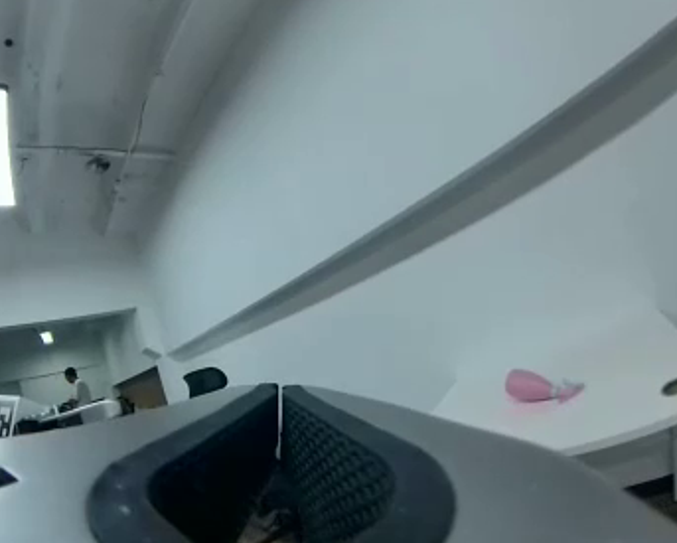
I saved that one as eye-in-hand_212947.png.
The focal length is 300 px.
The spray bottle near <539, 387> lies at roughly 75 centimetres from the camera.
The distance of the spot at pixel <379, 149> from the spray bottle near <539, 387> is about 98 centimetres.
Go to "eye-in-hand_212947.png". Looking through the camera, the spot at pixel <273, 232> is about 160 centimetres away.
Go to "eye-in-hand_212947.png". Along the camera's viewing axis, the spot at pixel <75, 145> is 184 centimetres out.
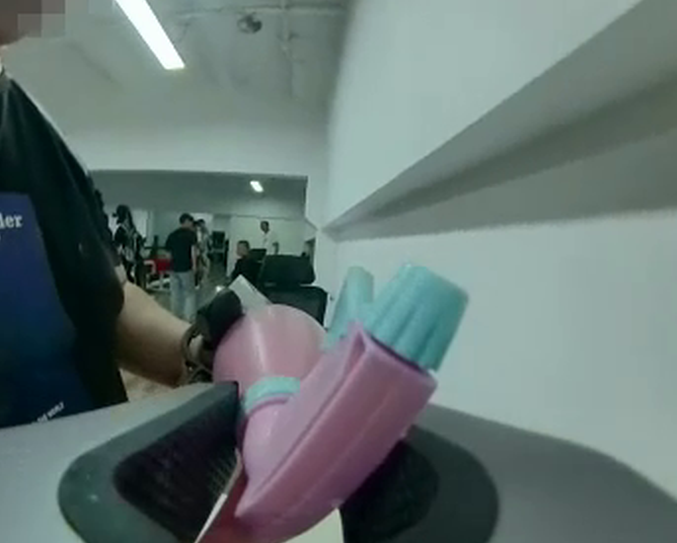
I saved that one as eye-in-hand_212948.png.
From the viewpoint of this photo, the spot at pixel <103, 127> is 303 centimetres away.
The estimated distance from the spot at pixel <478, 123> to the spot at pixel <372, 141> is 75 centimetres.
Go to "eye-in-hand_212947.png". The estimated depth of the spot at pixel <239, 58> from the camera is 162 centimetres.
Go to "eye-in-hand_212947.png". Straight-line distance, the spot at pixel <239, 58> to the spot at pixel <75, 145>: 172 centimetres.
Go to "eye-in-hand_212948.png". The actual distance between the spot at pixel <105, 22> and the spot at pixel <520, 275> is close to 379 centimetres.
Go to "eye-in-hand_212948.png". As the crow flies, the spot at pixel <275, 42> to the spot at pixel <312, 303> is 251 centimetres.
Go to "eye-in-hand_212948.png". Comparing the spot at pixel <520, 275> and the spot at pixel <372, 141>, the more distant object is the spot at pixel <372, 141>.
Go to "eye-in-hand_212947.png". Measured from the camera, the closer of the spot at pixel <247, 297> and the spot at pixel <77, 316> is the spot at pixel <247, 297>.
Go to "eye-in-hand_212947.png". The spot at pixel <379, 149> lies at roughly 116 centimetres from the camera.
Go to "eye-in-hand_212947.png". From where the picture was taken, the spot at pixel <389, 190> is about 116 centimetres away.
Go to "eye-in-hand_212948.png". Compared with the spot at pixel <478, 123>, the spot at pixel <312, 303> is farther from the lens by 135 centimetres.
